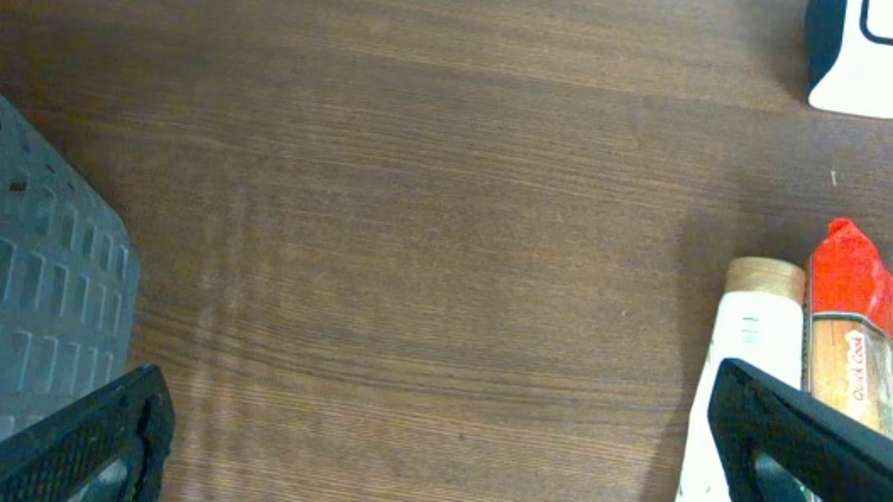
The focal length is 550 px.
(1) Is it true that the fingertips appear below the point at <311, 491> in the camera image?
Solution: no
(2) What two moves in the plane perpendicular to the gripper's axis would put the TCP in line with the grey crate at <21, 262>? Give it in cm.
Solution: 20.6 cm left and 7.2 cm down
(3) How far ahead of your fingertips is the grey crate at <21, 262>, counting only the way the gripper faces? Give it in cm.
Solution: 15.2 cm
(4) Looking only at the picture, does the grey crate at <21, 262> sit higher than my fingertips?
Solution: yes
